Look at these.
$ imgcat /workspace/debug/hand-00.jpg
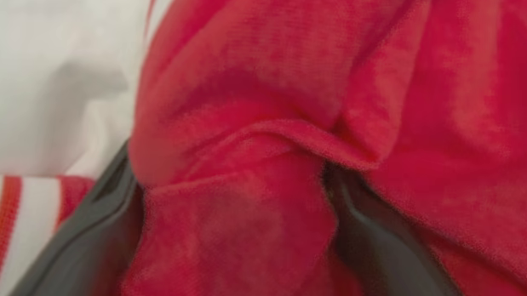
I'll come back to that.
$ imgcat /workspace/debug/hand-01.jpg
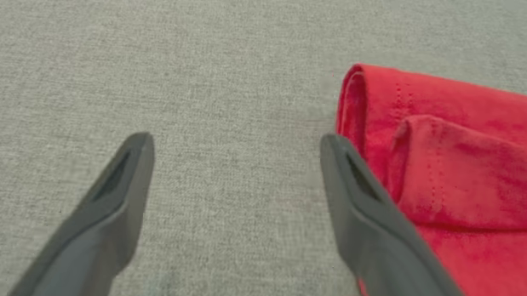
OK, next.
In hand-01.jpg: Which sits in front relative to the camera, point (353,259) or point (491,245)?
Point (353,259) is nearer the lens.

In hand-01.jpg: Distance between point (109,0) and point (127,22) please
Estimated: 2.9 centimeters.

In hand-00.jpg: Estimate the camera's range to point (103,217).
Depth: 7.7 centimeters.

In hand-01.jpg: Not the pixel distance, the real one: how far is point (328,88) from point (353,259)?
Roughly 14.1 centimeters.

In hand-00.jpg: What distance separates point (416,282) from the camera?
7.4 centimeters from the camera.

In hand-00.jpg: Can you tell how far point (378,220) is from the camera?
Roughly 8.3 centimeters.

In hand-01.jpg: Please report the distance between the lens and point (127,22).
About 23.3 centimeters.

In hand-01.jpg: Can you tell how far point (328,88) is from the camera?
It's roughly 21.6 centimeters from the lens.

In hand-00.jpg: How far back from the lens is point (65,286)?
Estimated at 6.8 centimeters.

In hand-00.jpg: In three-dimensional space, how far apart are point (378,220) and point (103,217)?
Close to 5.3 centimeters.

